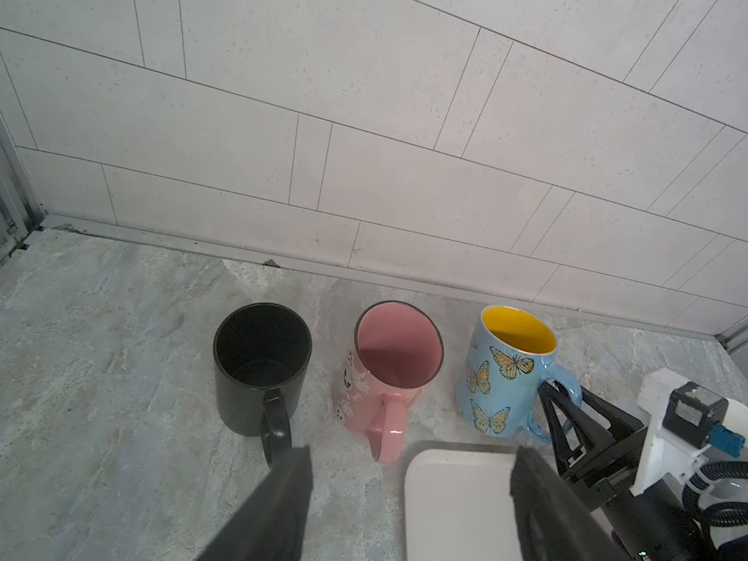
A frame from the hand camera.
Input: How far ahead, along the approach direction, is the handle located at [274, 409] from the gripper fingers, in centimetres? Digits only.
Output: 15.7
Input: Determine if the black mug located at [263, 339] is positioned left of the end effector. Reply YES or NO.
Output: YES
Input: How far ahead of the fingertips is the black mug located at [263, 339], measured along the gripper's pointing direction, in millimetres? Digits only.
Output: 231
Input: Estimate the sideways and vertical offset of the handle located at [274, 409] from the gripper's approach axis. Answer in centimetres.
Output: left by 11.0 and down by 15.4
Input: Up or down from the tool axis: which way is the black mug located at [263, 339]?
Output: down
